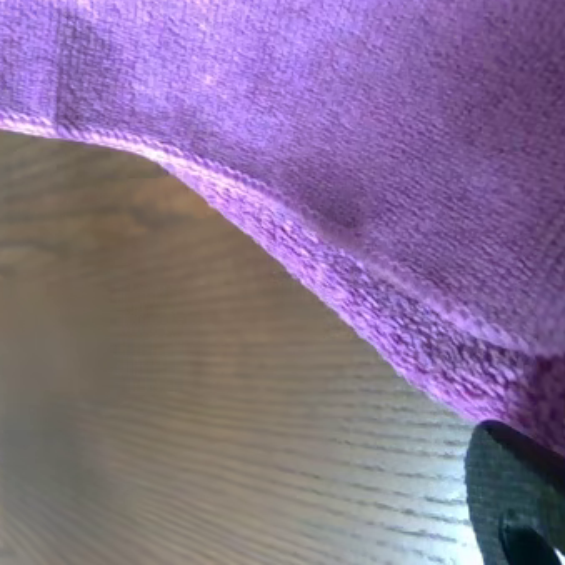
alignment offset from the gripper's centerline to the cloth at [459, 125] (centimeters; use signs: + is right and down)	(5.3, -5.0)
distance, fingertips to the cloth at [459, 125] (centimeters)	8.6
